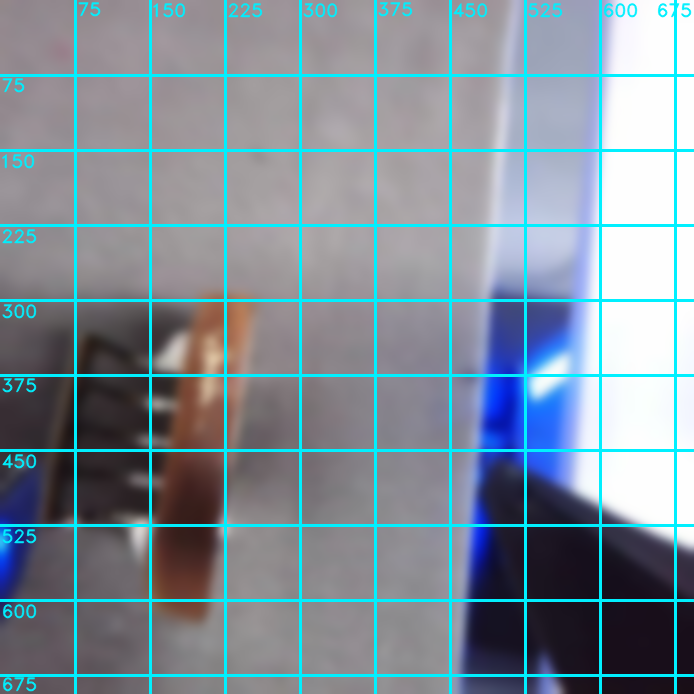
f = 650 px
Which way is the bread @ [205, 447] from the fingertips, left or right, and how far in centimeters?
Left: 1.6 centimetres.
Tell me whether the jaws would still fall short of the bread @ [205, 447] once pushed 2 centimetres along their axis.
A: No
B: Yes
B
